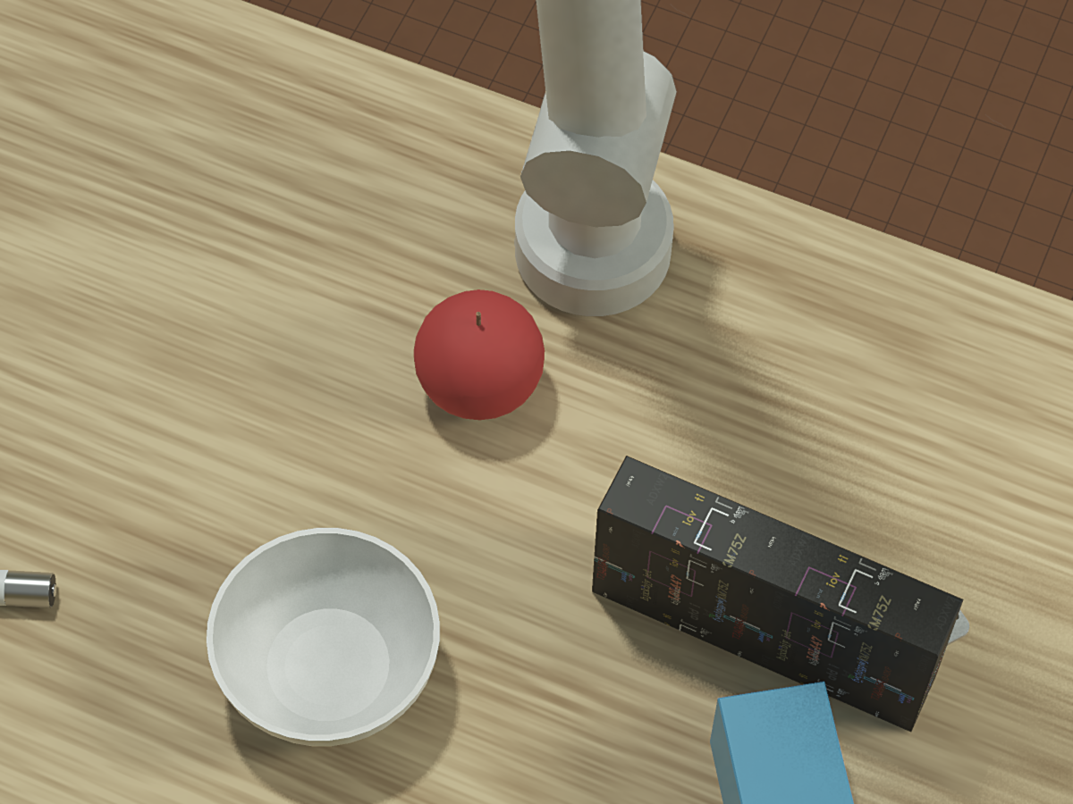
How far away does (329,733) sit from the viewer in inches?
51.08

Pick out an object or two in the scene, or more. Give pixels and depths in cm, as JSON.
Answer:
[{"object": "battery", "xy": [27, 589], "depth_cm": 133.1}]

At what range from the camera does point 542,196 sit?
135.1 centimetres

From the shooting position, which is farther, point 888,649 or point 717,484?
point 717,484

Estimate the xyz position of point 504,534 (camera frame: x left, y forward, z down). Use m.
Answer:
(0.017, 1.368, 0.069)

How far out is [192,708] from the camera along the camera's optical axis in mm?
1318

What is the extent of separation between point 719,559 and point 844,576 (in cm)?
6.0

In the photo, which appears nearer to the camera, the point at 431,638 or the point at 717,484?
the point at 431,638

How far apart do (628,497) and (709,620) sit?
0.087 meters

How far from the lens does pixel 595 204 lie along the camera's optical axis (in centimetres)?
134.5

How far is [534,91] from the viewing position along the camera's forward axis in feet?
8.630

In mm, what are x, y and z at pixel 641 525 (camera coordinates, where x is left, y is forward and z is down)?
(-51, 1265, 60)

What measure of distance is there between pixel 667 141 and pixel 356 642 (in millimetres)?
1344

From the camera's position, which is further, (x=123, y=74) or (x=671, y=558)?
(x=123, y=74)

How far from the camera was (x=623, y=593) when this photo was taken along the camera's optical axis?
133.5 cm

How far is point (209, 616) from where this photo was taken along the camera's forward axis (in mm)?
1294

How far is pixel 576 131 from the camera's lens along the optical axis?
1312 mm

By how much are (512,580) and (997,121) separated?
1.400 meters
